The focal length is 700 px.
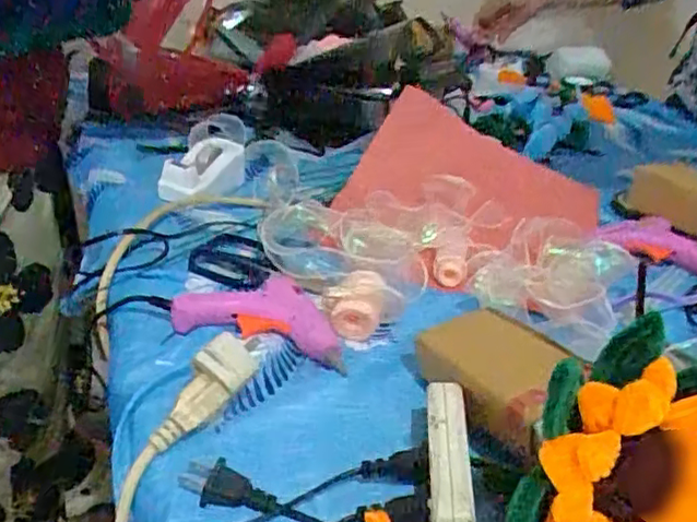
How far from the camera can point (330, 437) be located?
0.45 metres

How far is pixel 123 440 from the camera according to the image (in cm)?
46.5

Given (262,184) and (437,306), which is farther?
(262,184)

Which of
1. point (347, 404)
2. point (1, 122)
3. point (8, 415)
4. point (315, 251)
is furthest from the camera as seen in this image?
point (8, 415)

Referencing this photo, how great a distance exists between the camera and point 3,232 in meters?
0.79

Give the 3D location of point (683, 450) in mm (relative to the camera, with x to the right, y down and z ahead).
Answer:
(168, 95, 349)

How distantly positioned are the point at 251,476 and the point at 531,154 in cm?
67.8

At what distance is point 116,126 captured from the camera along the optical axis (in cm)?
97.7

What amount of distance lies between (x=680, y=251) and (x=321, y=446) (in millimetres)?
448

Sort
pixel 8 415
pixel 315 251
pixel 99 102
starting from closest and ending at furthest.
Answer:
pixel 315 251, pixel 8 415, pixel 99 102

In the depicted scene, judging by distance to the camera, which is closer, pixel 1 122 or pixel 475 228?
pixel 475 228

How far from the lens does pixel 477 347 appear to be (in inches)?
21.10

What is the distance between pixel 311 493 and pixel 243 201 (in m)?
0.39

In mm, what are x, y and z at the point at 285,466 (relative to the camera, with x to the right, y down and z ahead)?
(-38, 124, 421)

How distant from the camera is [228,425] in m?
0.45

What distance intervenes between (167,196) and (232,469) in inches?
16.27

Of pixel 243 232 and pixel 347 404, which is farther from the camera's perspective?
pixel 243 232

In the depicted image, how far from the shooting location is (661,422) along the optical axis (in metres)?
0.34

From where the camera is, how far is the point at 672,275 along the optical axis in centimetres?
65.5

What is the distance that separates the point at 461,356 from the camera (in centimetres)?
53.9

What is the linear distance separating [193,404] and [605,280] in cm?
37.5

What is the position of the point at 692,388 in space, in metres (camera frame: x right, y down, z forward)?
(0.173, 0.064, 0.352)

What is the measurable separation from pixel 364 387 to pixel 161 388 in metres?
0.14
